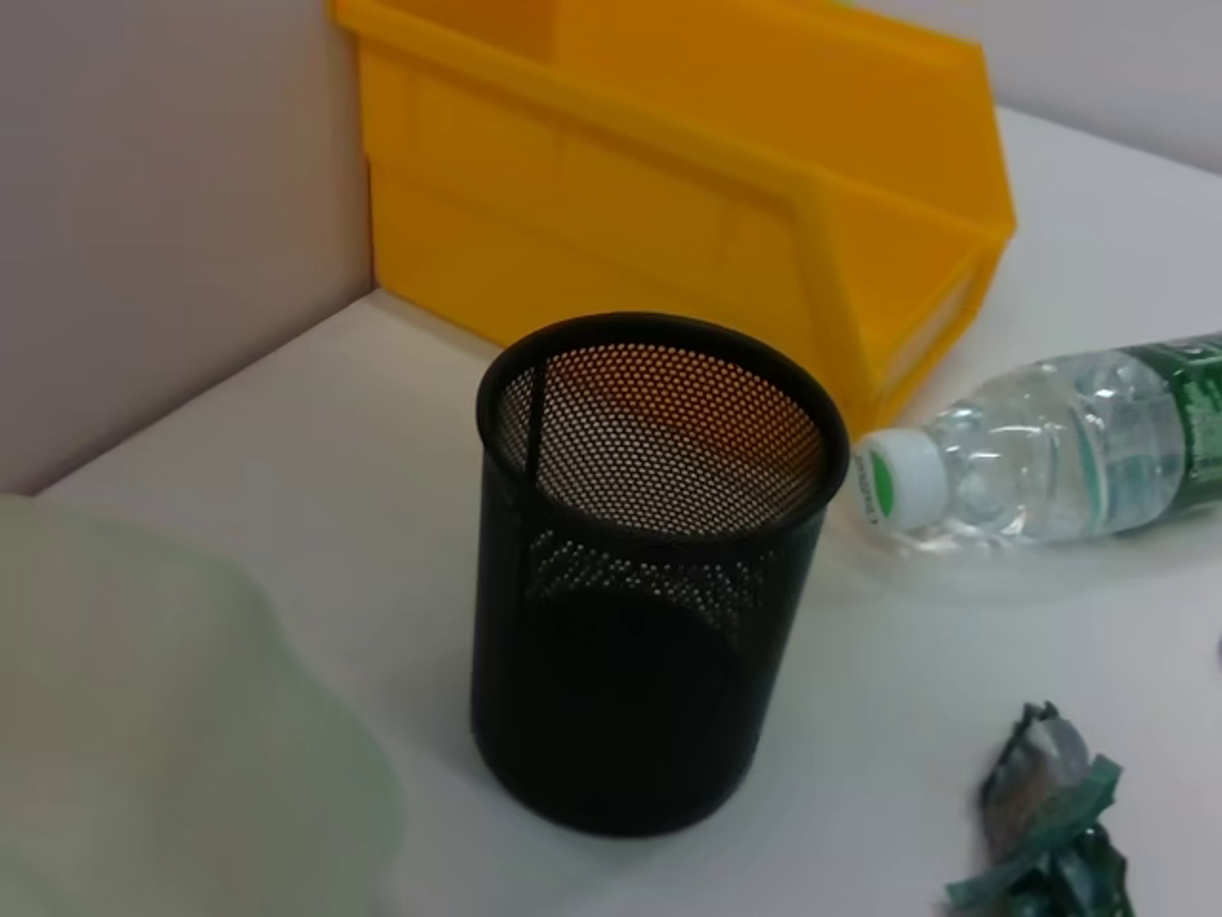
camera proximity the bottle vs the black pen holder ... black pen holder
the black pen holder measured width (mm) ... 75
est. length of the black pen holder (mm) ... 130
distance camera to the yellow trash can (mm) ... 344
